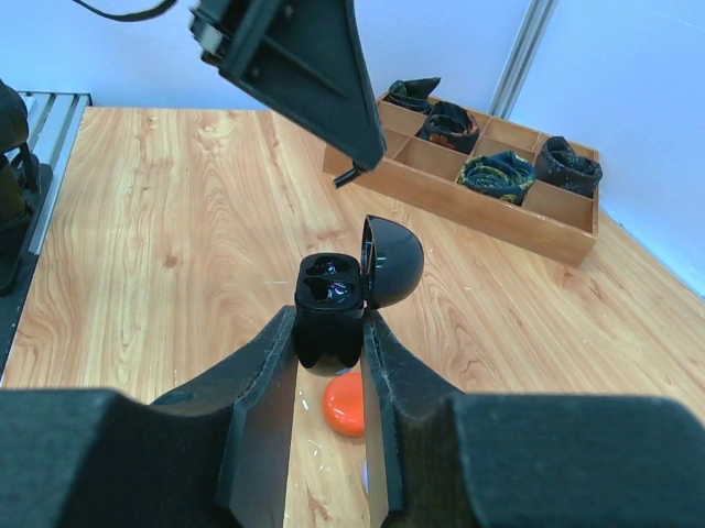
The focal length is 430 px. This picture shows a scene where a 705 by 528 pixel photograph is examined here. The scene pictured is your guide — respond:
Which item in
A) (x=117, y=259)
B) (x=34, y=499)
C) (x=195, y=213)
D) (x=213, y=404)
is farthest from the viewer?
(x=195, y=213)

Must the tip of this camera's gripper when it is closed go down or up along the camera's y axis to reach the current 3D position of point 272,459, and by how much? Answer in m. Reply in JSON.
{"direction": "down", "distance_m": 0.023}

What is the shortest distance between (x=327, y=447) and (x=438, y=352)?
135mm

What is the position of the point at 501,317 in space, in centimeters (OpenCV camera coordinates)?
(15.5, 5.7, 43.4)

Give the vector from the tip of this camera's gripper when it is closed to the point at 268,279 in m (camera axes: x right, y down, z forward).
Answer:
(-0.073, -0.001, 0.272)

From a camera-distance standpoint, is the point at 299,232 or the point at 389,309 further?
the point at 299,232

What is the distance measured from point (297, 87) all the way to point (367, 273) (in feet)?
0.37

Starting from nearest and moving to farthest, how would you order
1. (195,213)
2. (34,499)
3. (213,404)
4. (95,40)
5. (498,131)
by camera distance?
(34,499) < (213,404) < (195,213) < (95,40) < (498,131)

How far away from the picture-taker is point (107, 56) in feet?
2.01

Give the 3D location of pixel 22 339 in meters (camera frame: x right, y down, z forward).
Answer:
(-0.256, 0.061, 0.332)

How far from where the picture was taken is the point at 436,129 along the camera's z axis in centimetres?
58.3

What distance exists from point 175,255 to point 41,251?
121 millimetres

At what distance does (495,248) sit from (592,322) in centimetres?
13.4

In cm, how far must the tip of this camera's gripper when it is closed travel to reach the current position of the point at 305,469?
19.3

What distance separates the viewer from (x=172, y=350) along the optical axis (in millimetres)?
347

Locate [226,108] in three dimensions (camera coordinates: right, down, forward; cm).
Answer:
(-20.4, -25.4, 70.8)

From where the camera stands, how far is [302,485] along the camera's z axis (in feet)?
0.94

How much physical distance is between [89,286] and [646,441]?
43.2cm

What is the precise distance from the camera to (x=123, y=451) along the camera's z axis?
0.04 meters

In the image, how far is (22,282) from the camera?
0.37 m

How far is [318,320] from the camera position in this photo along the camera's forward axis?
121mm

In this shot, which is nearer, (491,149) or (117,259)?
(117,259)

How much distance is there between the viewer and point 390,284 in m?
0.12

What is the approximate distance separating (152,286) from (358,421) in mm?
225

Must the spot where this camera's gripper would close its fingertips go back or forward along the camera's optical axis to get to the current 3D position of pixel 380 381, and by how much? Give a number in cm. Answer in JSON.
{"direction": "back", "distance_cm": 6.5}

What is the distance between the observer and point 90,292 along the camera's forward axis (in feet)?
1.23

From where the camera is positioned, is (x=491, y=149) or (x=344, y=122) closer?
(x=344, y=122)
